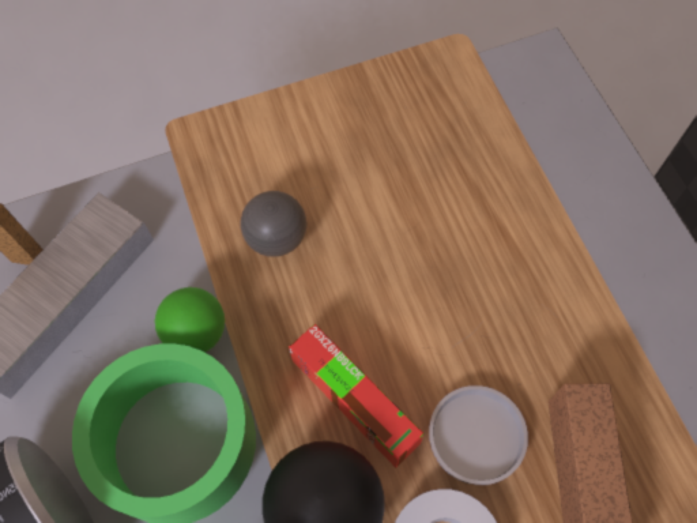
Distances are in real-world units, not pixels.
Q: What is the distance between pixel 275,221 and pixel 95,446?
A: 16.8 cm
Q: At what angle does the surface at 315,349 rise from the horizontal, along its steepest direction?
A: 0°
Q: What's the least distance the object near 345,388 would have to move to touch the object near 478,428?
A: 0.5 cm
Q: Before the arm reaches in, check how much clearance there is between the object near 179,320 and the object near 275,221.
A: 4.1 cm
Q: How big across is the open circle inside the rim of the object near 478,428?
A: 5.4 cm
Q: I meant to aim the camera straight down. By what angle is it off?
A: 25°
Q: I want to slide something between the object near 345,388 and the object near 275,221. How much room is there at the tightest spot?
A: 5.6 cm
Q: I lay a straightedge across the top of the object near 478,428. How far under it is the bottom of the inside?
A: 0.9 cm
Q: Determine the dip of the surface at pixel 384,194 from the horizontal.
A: 0°
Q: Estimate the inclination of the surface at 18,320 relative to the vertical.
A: 90°
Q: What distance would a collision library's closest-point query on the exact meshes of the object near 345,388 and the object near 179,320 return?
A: 4.4 cm
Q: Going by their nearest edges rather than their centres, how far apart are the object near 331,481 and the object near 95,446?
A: 1.8 cm
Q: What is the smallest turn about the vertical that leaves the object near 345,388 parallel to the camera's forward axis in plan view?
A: 42°
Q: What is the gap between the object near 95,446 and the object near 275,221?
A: 8.0 cm
